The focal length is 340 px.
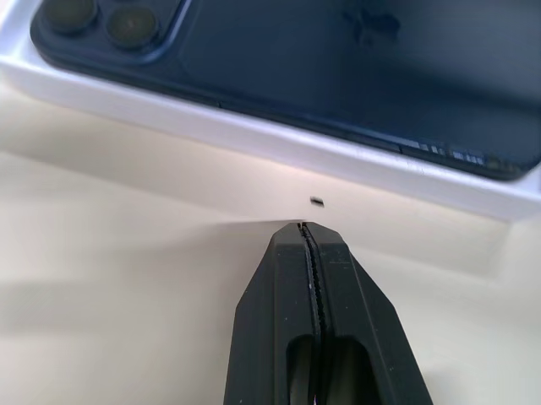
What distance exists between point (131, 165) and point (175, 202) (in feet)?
0.065

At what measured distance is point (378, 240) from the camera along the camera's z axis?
103 millimetres

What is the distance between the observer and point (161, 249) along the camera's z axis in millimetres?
100

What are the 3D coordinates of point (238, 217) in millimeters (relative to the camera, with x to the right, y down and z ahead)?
(-10, 4, 104)

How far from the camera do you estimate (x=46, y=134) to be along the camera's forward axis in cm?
11.0

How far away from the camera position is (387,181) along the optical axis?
101 mm

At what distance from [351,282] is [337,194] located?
4.4 cm

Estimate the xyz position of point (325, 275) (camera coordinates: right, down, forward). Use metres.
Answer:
(0.011, 0.014, 0.067)

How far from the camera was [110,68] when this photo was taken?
95mm

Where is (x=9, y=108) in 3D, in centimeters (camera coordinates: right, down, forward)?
(-8.9, -3.3, 11.2)

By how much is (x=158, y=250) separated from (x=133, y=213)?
1.4 cm

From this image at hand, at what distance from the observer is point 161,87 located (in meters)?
0.095

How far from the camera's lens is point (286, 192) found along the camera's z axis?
0.106 m

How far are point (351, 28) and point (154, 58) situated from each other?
5.9 cm

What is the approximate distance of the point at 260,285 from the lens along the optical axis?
7.0cm

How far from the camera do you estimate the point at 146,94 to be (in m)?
0.097

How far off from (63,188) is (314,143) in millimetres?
80
